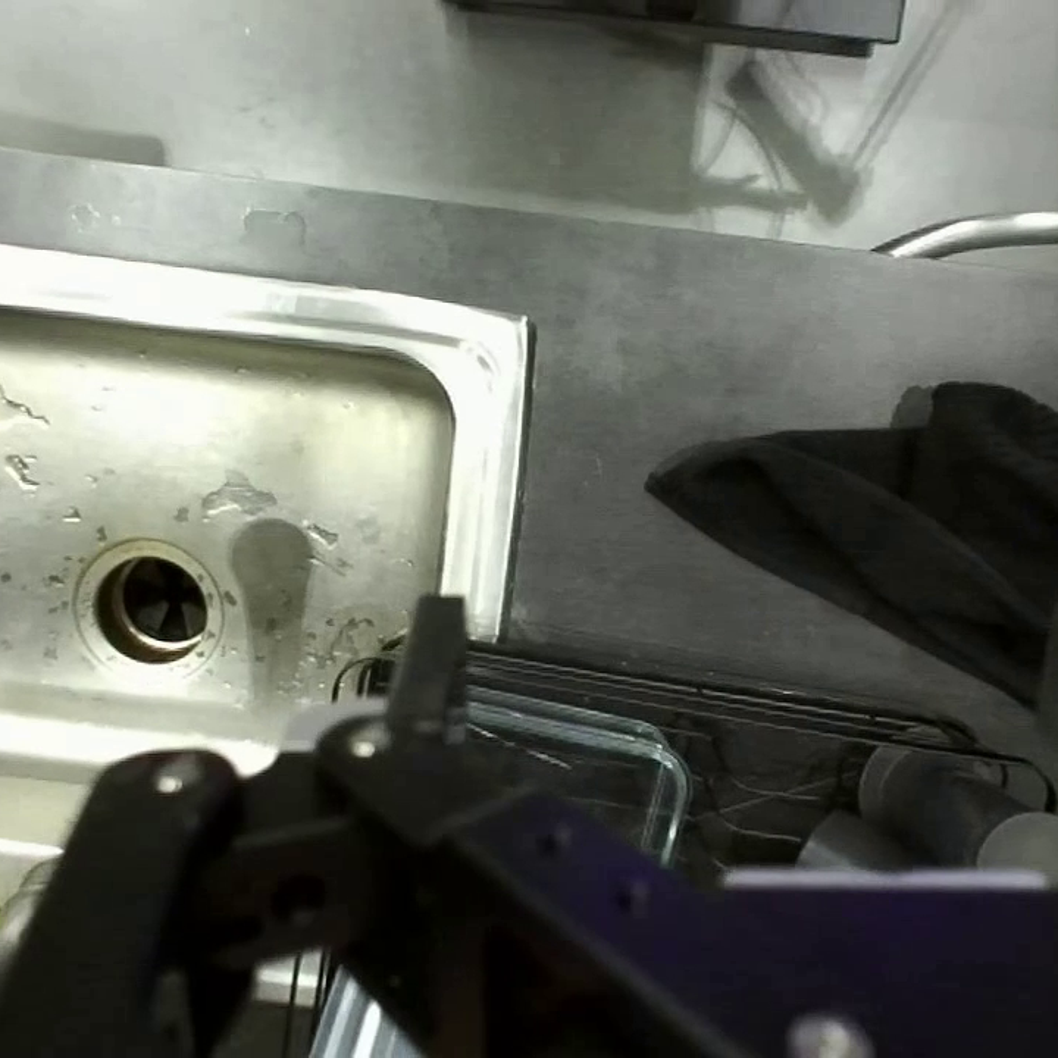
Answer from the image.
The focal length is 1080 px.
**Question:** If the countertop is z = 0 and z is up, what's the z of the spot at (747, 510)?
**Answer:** 2 cm.

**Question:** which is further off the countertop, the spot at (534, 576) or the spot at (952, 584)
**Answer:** The spot at (952, 584).

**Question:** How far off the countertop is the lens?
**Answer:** 67 cm.

